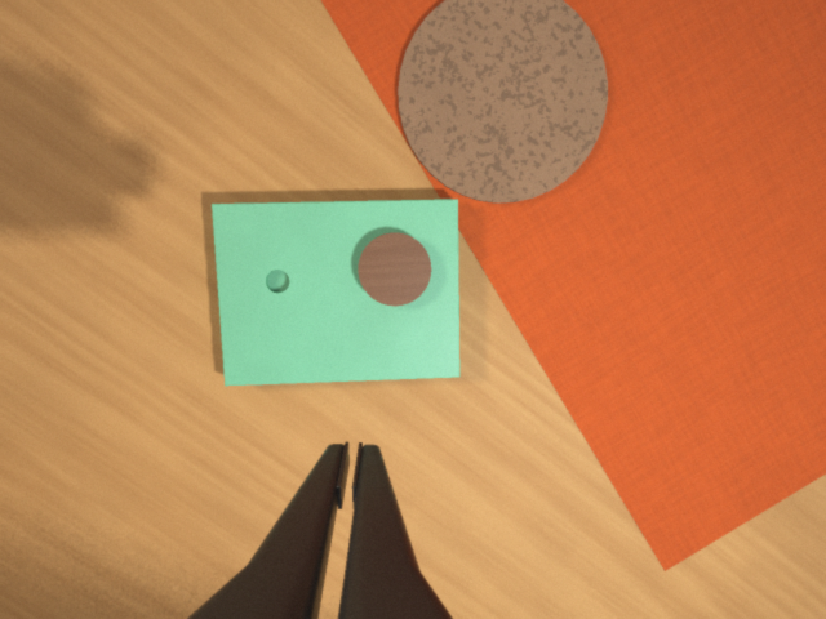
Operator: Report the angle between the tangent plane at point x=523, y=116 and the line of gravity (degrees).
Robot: about 90°
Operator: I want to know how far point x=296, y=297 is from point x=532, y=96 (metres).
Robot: about 0.15 meters
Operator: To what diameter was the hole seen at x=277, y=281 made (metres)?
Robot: about 0.01 meters
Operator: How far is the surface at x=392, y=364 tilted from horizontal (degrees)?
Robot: about 0°
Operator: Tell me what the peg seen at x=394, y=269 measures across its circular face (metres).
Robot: about 0.03 meters
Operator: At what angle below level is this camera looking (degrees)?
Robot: about 81°
